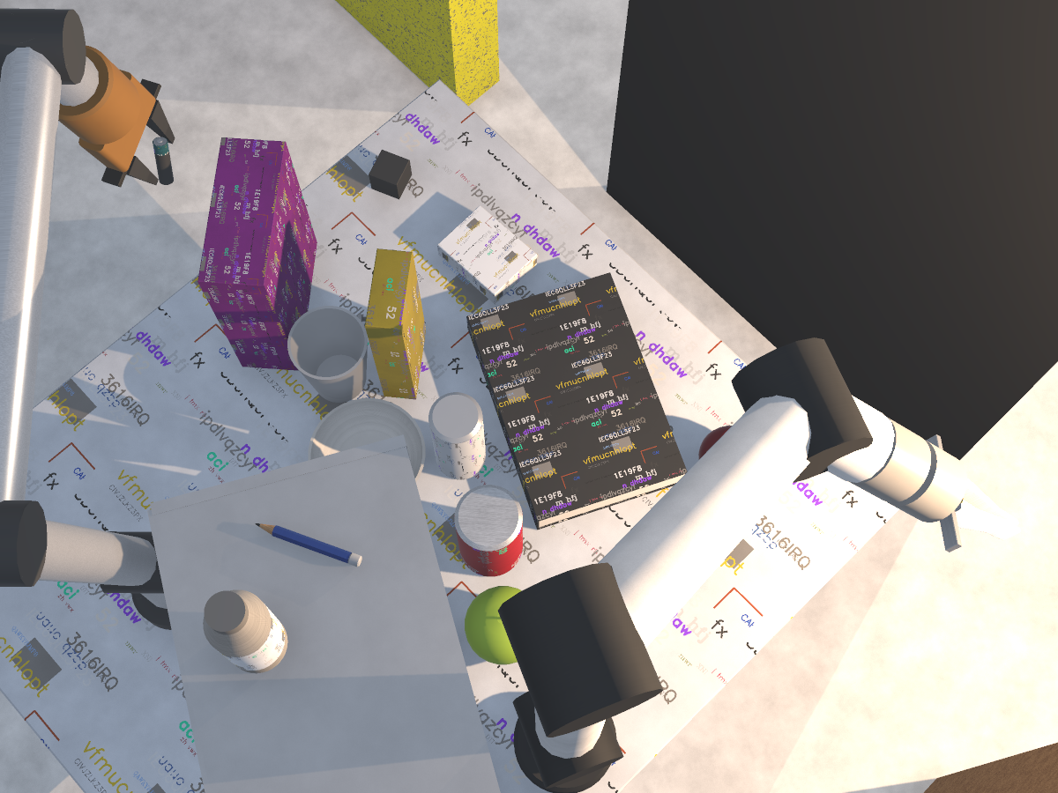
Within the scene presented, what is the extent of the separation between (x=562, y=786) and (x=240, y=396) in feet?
1.76

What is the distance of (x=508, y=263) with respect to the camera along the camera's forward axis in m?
1.55

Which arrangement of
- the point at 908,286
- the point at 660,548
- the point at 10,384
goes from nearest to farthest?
the point at 660,548, the point at 10,384, the point at 908,286

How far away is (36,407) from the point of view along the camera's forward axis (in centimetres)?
151.6

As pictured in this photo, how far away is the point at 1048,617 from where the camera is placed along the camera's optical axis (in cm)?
219.5

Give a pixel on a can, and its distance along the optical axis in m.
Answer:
(489, 529), 1.348 m

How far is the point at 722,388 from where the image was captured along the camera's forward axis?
60.13 inches

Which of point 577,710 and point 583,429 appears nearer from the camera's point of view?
point 577,710

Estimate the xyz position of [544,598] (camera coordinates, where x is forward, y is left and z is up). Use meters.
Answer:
(0.843, -0.009, -0.121)

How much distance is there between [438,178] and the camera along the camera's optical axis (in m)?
1.61

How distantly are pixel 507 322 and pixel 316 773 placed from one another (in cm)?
57.0

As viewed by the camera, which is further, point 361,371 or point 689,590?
point 361,371

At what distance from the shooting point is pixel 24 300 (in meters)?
1.00

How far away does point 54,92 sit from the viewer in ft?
3.56

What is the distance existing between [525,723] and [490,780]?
16.6 cm

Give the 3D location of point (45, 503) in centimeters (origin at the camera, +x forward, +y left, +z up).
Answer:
(148.0, 50.8, -11.3)

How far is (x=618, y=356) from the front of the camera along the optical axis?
4.927ft

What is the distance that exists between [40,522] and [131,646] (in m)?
0.51

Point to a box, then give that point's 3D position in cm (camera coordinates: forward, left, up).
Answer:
[257,250], at (133.2, 25.6, 13.8)
